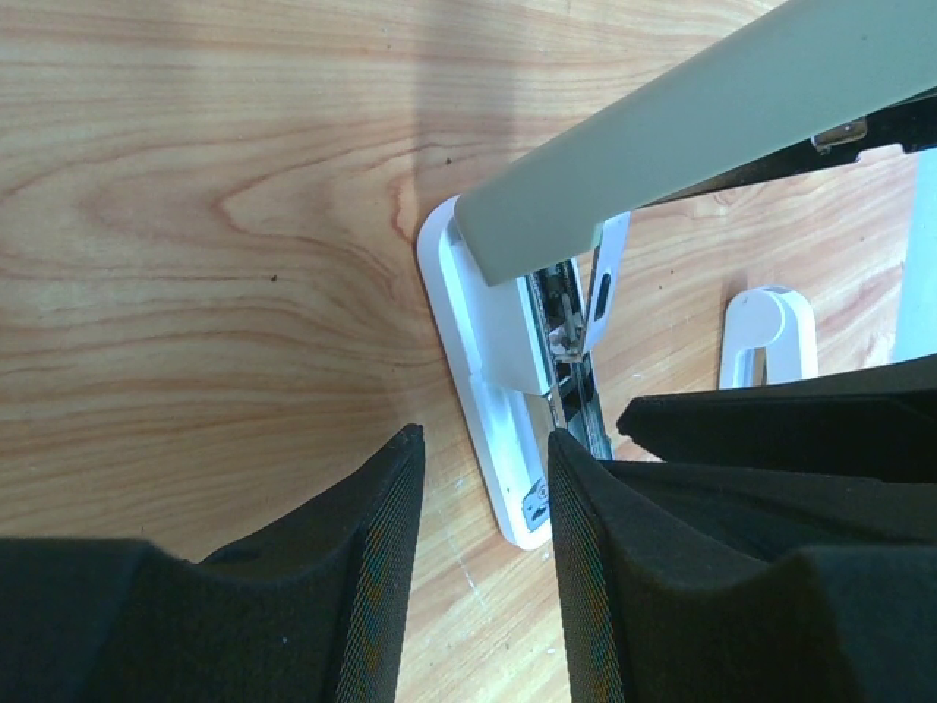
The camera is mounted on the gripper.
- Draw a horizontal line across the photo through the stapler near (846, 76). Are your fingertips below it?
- Yes.
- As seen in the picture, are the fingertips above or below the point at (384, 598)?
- The fingertips appear above the point at (384, 598) in the picture.
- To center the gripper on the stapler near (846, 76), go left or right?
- Confirmed: right.
